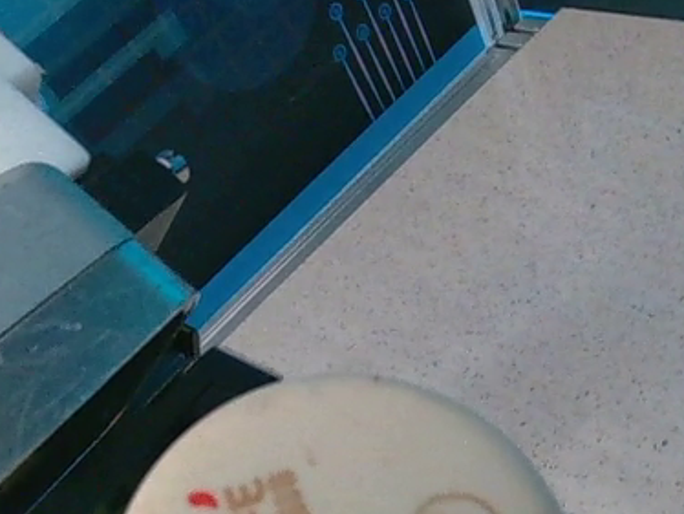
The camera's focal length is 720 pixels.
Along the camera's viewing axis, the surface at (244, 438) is 2 in out.
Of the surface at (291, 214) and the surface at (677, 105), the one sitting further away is the surface at (291, 214).
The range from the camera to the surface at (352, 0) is 31 in.
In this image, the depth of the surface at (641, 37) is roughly 30 in.
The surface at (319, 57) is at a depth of 31 in.
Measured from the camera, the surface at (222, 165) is 30 in away.
